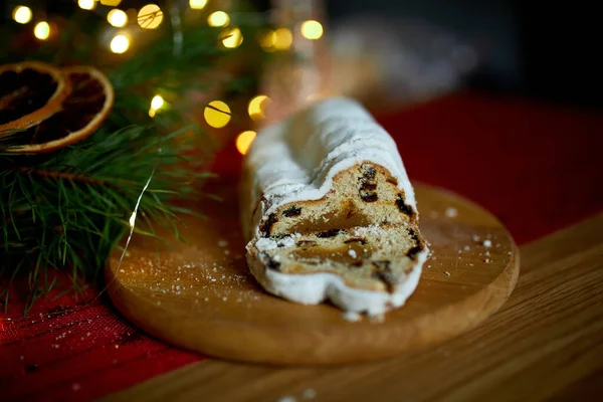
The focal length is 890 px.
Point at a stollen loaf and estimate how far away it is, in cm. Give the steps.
Position in the image: (331, 210)
Edge pixels: (294, 114), (371, 313)
Apparent size = sqrt((371 - 294)**2 + (313 - 114)**2) = 213 px
Real size ~ 13.3 cm
Distance = focal length * real size / apparent size = 890 * 13.3 / 213 = 55.6 cm
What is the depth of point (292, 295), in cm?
50.9
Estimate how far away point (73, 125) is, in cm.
55.7
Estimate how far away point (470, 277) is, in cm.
53.3
